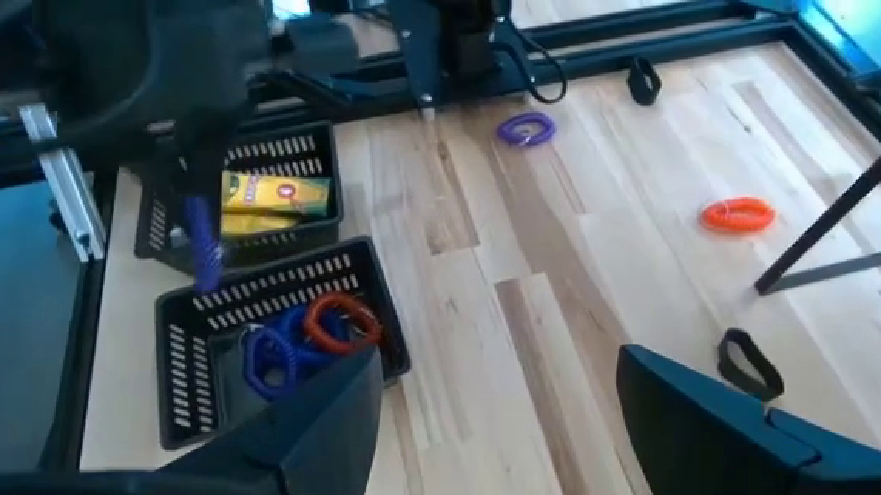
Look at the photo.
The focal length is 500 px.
Tell me how much farther the gripper must advance to line up with the yellow packet at (258, 193). Roughly is fine. Write numbers in words. -> three hundred twenty-three millimetres
How far are the pincers' tips from the orange coil at (741, 215)? Roughly is fine. Write numbers in words. -> four hundred seven millimetres
How far across, left or right, is the yellow packet at (258, 193) from the jaws? Roughly is fine. Write numbers in words. -> left by one hundred eighty-three millimetres
